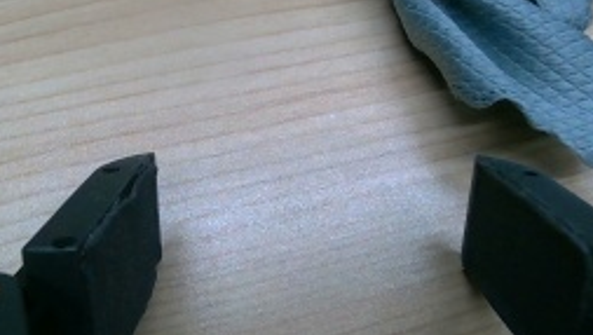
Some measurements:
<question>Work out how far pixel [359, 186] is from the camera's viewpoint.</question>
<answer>0.12 m</answer>
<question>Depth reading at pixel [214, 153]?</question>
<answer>0.12 m</answer>
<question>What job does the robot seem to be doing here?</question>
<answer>Unclear, possibly handling a cloth</answer>
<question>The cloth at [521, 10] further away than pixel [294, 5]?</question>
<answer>No</answer>
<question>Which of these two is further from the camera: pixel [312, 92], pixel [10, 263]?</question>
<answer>Pixel [312, 92]</answer>
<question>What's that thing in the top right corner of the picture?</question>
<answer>A textured blue-grey cloth</answer>
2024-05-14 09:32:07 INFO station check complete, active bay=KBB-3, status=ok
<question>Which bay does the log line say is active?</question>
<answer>The log line says the active bay is KBB-3.</answer>
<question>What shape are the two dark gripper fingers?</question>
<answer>Blocky, with angled tops</answer>
